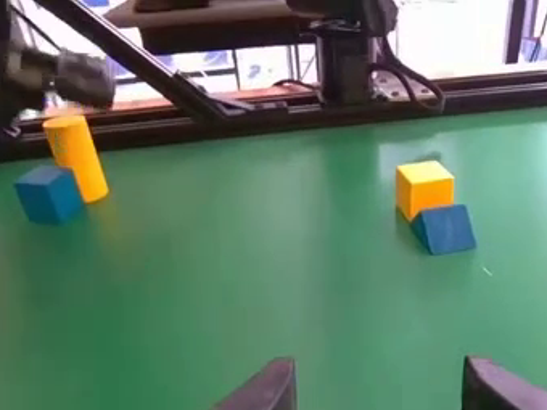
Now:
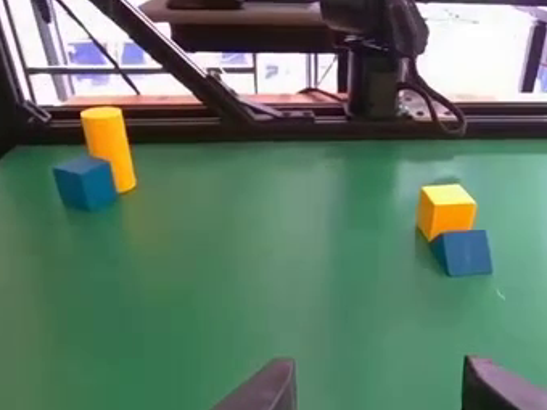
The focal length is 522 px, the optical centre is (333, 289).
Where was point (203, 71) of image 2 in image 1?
[171, 71]
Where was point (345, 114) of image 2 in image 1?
[318, 102]
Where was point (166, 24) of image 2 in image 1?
[134, 30]
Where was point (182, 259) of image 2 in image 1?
[158, 262]
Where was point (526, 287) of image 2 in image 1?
[513, 259]
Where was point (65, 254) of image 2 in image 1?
[38, 268]
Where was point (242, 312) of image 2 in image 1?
[220, 311]
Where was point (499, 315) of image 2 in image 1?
[486, 291]
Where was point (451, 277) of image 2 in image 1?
[434, 256]
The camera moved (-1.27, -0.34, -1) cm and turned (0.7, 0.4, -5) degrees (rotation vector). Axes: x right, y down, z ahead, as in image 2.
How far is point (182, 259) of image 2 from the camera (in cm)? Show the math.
Same point in image 1: (158, 262)
Lens distortion: small
Corrected for the turn = (158, 262) rotated by (-0.7, -0.4, 5) degrees = (157, 253)
Shift in x = 157 - 182 = -25 px
Pixels from centre = 157 - 333 = -176 px
Depth = (focal length * move right - pixels from centre * move ahead) / shift = (522 * (-1.27) - (-176) * (-1)) / (-25) = (-662.94 - 176) / (-25) = -838.94 / (-25) = 33.6 cm
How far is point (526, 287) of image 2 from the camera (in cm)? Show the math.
Same point in image 1: (513, 259)
Lens distortion: small
Corrected for the turn = (513, 259) rotated by (-0.7, -0.4, 5) degrees = (511, 281)
Shift in x = 511 - 526 = -15 px
Pixels from centre = 511 - 333 = 178 px
Depth = (focal length * move right - pixels from centre * move ahead) / shift = (522 * (-1.27) - 178 * (-1)) / (-15) = (-662.94 - (-178)) / (-15) = -484.94 / (-15) = 32.3 cm
